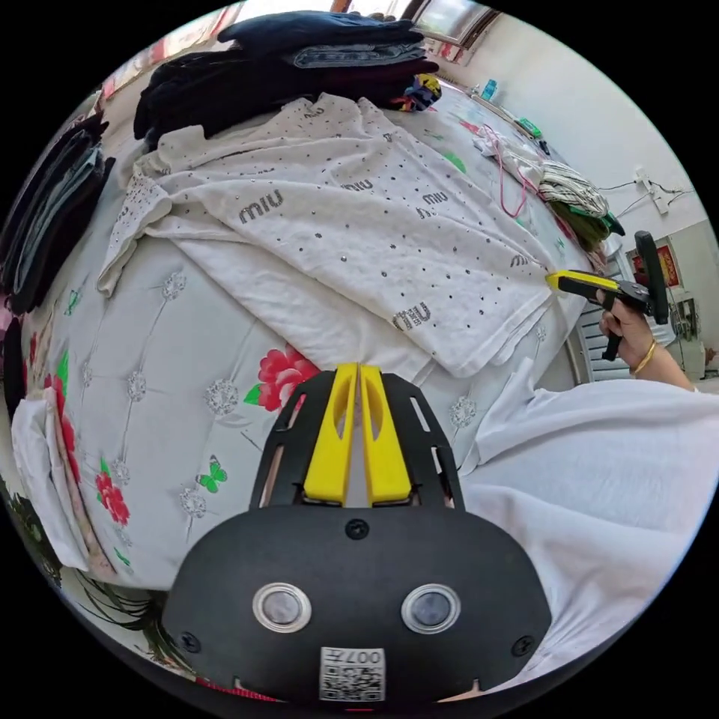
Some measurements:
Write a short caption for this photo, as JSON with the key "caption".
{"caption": "A white patterned garment spread out near stacks of folded dark clothes, with a hand-held gripper at the right"}
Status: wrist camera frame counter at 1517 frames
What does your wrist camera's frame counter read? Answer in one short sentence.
The wrist camera's frame counter reads 1517 frames.
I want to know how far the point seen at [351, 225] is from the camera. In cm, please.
20.7 cm
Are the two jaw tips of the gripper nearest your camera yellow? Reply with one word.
Yes
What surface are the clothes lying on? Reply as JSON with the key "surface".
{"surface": "a bed with a pale floral cover"}
